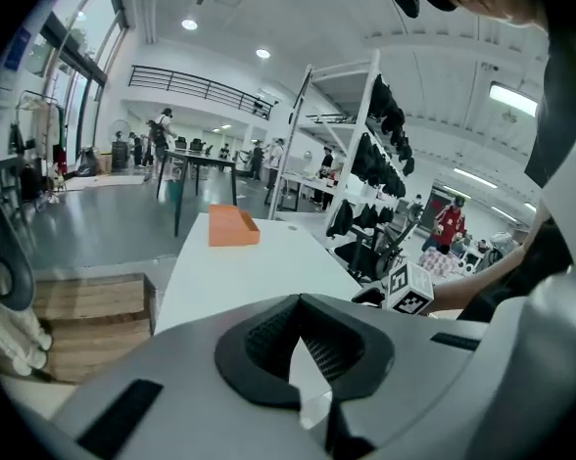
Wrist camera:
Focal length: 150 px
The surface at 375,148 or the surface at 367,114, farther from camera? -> The surface at 375,148.
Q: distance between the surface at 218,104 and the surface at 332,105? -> 452.7 cm.
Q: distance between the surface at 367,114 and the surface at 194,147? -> 475.9 cm.
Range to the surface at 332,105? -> 119.5 cm.
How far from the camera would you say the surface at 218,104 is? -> 361.8 cm.
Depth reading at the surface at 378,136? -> 114.8 cm.
